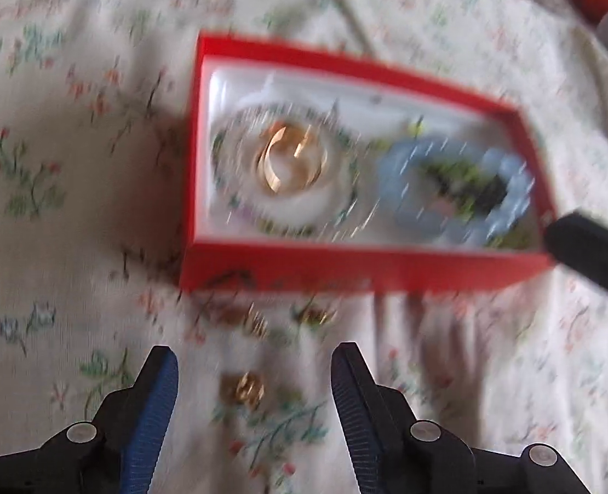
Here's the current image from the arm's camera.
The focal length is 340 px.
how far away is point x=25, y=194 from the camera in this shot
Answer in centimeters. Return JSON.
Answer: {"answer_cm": 14.0}
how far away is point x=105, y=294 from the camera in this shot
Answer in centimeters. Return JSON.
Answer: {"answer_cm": 14.1}
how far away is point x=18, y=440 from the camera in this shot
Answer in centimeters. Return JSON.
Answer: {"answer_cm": 10.7}
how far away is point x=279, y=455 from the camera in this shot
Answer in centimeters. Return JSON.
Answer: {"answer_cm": 14.7}
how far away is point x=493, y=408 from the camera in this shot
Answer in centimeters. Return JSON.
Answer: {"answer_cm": 18.6}
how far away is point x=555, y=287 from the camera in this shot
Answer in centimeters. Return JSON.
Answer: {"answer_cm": 23.8}
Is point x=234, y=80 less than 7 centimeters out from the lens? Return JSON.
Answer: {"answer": false}
